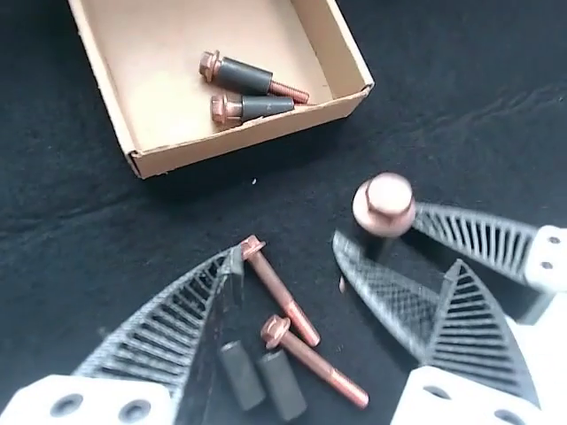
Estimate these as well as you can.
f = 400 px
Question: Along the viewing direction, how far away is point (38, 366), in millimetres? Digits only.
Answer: 211

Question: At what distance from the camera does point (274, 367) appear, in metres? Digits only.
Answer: 0.230

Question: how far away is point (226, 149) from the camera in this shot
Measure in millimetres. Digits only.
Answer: 255

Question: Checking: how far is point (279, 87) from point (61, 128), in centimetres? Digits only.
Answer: 14.1

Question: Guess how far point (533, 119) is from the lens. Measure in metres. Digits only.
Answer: 0.332

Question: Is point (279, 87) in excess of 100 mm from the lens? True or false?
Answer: true

